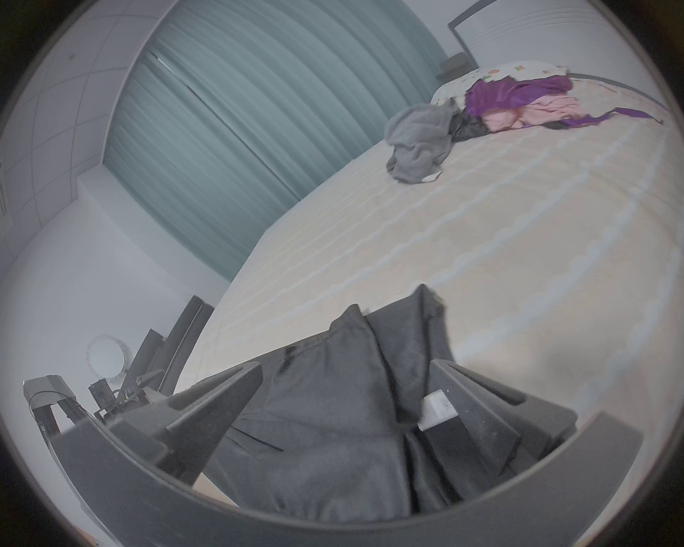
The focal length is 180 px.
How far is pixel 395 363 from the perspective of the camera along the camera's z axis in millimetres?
146

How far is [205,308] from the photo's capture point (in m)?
1.911

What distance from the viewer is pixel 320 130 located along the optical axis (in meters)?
1.197

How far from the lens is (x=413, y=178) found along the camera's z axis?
31.8 cm

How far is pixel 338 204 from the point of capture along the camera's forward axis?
57.0 centimetres

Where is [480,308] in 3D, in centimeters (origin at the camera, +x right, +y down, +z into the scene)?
(11.6, 3.0, 13.0)

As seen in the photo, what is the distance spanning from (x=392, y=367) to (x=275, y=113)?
1.715m

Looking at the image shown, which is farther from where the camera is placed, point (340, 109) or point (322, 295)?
point (340, 109)

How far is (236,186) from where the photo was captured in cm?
150.9

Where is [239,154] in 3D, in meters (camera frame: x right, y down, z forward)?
(-0.886, -1.033, 1.310)

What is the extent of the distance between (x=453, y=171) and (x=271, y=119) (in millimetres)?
1529

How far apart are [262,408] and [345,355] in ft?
0.462

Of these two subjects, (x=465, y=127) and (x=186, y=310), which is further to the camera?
(x=186, y=310)

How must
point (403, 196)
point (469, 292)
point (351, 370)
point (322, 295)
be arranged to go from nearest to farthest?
point (469, 292)
point (351, 370)
point (322, 295)
point (403, 196)

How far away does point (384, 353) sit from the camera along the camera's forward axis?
0.159m

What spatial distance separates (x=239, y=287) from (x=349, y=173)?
74.9cm

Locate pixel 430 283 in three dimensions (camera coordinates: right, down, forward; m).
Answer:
(0.092, 0.011, 0.180)

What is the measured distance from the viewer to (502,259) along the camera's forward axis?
0.456 ft

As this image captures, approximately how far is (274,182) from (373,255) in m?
1.583

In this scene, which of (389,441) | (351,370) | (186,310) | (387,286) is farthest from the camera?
(186,310)

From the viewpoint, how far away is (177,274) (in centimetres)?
177.4

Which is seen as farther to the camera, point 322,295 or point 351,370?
point 322,295

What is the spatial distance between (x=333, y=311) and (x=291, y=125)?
5.110 ft
